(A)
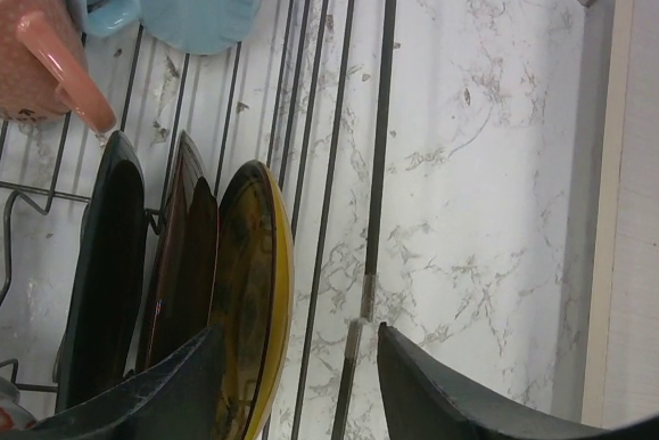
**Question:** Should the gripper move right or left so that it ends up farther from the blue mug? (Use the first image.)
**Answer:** right

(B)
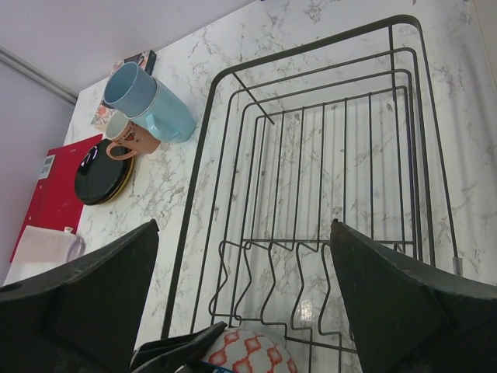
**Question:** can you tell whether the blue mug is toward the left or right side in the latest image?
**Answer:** left

